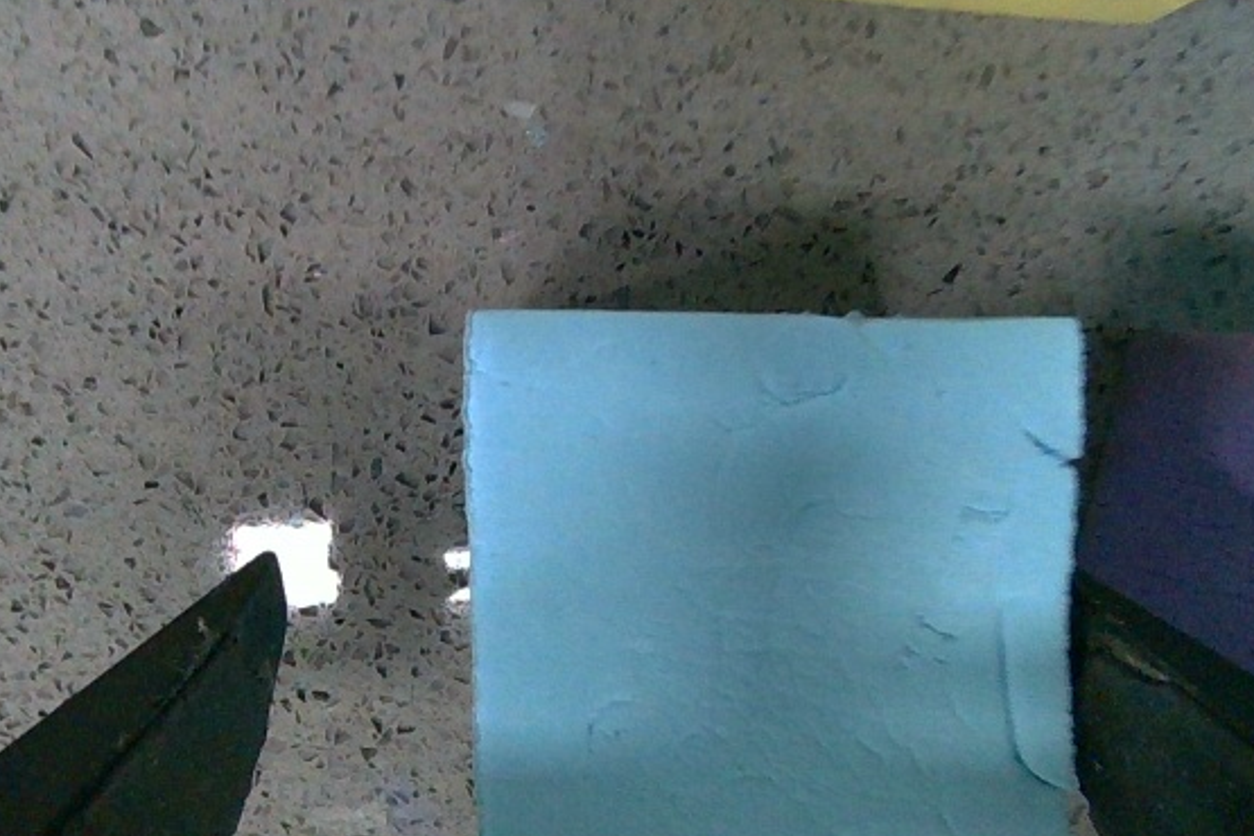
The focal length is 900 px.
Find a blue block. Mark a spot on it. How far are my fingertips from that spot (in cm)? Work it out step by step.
Where the fingertips would meet: pixel (634, 577), depth: about 10.0 cm
Blue block: pixel (771, 538), depth: about 8.2 cm
Forward = object depth - fingertip depth = 8.2 - 10.0 = -1.8 cm
Right of the fingertips: about 1.1 cm
Down from the fingertips: about -0.7 cm
Total distance = sqrt(forward^2 + right^2 + down^2) = sqrt((-1.8)^2 + 1.1^2 + (-0.7)^2) = 2.2 cm
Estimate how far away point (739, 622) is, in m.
0.083
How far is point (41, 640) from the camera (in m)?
0.142
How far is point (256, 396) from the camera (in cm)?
13.8
